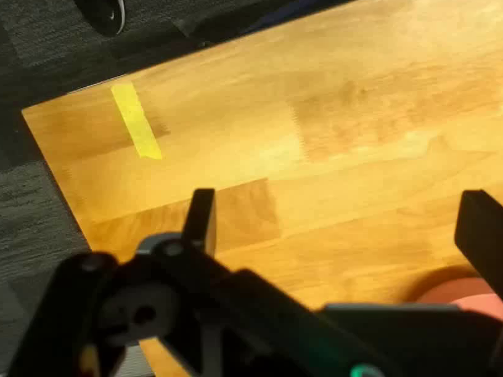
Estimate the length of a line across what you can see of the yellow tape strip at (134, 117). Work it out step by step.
True size ≈ 8.8 cm
Edges: (120, 83), (152, 159)
Apparent size = √((152 - 120)² + (159 - 83)²) = 82 px
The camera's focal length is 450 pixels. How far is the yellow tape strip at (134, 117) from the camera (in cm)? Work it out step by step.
Distance = focal length · true size / apparent size = 450 · 8.8 / 82 = 48.3 cm
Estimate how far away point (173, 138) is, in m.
0.49
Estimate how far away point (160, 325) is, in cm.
11.6
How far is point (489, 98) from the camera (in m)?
0.46
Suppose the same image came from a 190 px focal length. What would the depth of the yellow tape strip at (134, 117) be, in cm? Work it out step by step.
Distance = focal length · true size / apparent size = 190 · 8.8 / 82 = 20.4 cm
